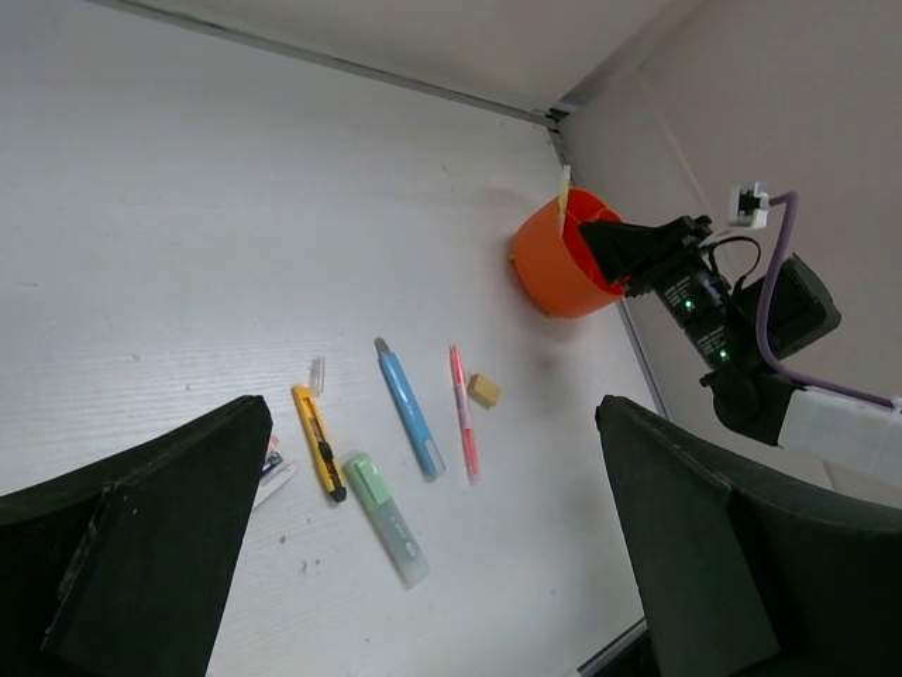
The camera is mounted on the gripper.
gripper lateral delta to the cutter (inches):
left: 4
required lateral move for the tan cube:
right
